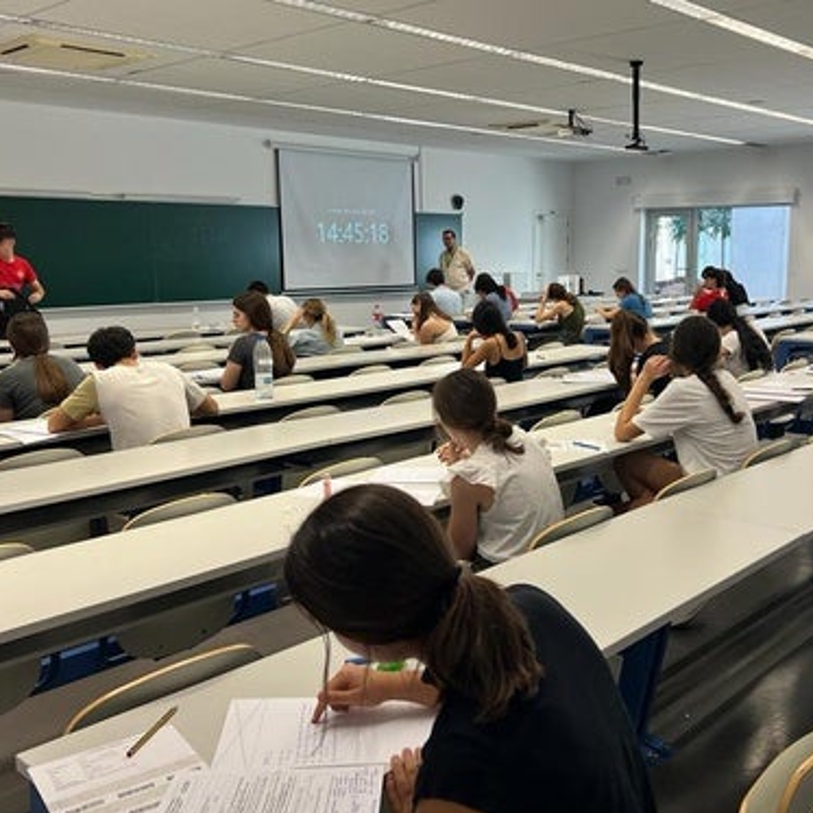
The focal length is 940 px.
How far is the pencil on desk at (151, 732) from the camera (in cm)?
163.1
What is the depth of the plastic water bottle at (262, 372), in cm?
531.6
